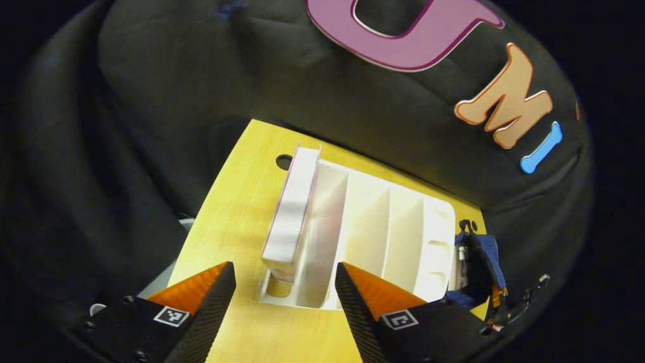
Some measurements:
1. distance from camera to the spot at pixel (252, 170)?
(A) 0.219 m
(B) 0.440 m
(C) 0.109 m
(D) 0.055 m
(B)
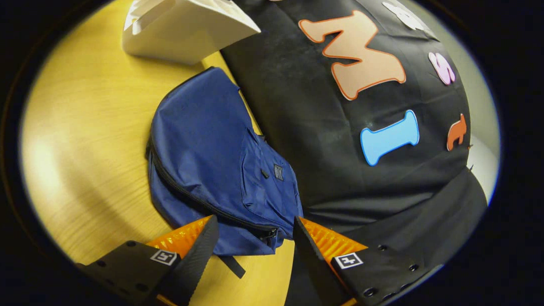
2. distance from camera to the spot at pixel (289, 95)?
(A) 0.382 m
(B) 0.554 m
(B)
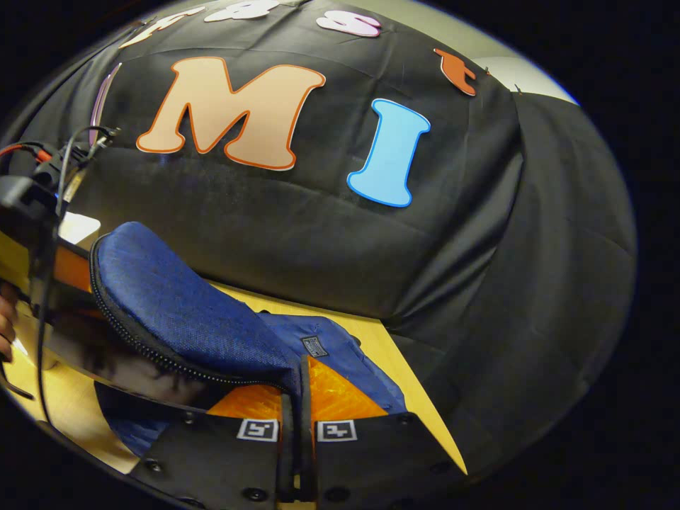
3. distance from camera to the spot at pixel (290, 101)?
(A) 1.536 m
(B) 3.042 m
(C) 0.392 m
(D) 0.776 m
(C)
